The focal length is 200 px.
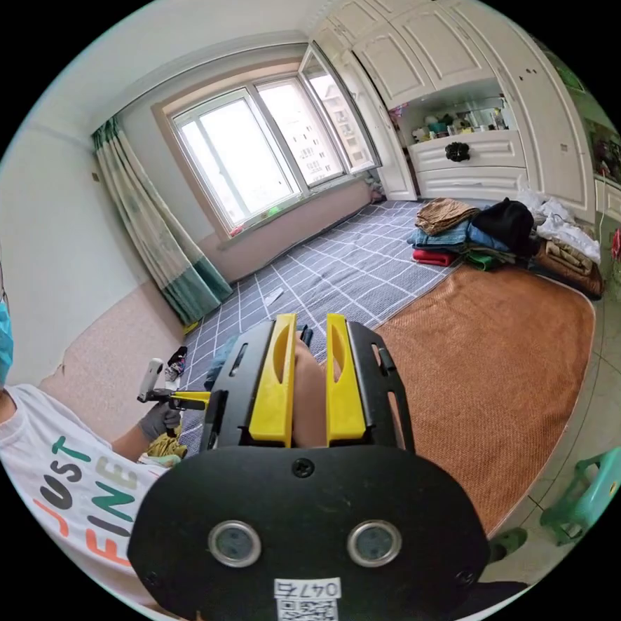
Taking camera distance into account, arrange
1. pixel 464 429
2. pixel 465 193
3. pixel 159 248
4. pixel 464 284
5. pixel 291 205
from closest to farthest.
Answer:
pixel 464 429 → pixel 464 284 → pixel 465 193 → pixel 159 248 → pixel 291 205

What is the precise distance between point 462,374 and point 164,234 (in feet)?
6.689

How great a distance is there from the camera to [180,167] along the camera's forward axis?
1310 mm

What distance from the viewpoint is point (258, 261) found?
1898mm

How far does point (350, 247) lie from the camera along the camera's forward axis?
1377mm

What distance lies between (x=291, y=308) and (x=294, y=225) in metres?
1.210

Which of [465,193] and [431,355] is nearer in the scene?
[431,355]

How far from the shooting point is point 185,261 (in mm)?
1438

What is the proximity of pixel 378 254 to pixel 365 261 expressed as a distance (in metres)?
0.100

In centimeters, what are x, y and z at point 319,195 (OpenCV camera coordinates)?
(8.6, -120.0, 186.1)

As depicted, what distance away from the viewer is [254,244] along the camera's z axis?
71.94 inches

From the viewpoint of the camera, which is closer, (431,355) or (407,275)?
(431,355)

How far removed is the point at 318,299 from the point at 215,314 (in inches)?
39.69

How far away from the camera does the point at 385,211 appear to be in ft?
5.784

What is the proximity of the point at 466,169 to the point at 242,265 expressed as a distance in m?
2.108

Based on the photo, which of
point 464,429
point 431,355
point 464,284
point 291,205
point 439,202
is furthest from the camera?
point 291,205

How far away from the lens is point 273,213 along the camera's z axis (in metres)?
1.801

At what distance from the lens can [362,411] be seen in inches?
2.51

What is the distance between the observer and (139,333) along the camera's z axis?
998 millimetres

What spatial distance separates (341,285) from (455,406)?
0.772 meters

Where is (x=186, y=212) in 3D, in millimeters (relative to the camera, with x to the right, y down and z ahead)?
(-1169, -928, 1501)

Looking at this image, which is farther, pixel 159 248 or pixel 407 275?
pixel 159 248

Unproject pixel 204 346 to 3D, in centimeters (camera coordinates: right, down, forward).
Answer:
(-70.4, 23.3, 117.7)
